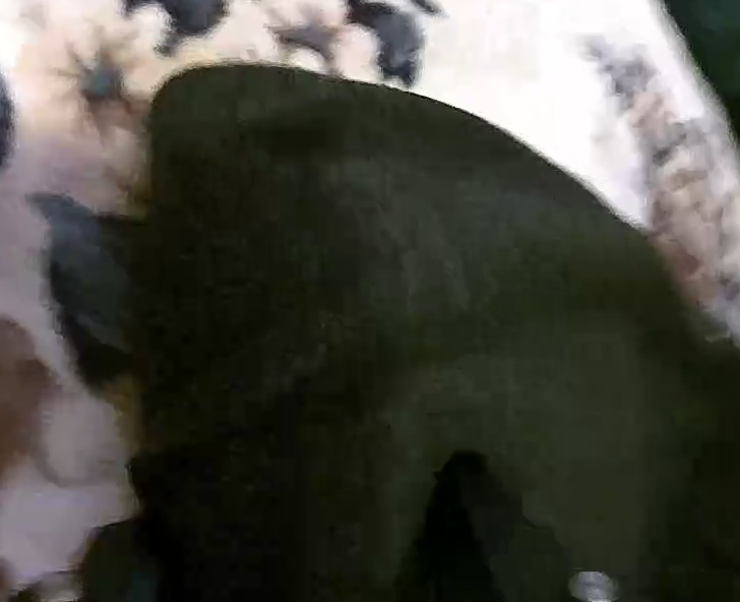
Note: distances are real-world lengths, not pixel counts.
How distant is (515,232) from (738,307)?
1.041 feet

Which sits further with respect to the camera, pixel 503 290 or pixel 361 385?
pixel 503 290

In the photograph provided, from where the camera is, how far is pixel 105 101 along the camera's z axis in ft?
0.394

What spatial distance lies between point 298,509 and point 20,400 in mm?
54

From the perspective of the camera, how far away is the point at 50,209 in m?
0.109

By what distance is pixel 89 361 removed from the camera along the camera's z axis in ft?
0.362

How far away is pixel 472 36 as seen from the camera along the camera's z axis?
218mm

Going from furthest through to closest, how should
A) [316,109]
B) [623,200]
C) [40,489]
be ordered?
1. [623,200]
2. [316,109]
3. [40,489]

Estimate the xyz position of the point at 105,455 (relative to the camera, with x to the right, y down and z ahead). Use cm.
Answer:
(-5.0, 3.0, 10.9)

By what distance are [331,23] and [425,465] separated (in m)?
0.128

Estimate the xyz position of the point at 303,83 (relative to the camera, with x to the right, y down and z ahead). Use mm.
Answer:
(-13, -45, 125)

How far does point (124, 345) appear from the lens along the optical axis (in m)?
0.116

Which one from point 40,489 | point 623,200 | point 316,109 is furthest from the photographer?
point 623,200

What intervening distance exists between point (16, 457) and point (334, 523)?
58 mm

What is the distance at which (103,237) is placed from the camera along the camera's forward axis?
0.116m

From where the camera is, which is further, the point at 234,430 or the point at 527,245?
the point at 527,245

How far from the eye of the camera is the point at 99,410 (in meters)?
0.110

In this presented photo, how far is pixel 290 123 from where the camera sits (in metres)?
0.118

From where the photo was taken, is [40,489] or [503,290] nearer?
[40,489]

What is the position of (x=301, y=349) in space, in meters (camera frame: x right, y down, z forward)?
(-0.012, 0.008, 0.105)

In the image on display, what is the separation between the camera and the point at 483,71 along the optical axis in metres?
0.218

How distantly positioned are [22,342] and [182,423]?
0.034 metres

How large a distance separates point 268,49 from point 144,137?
0.047m
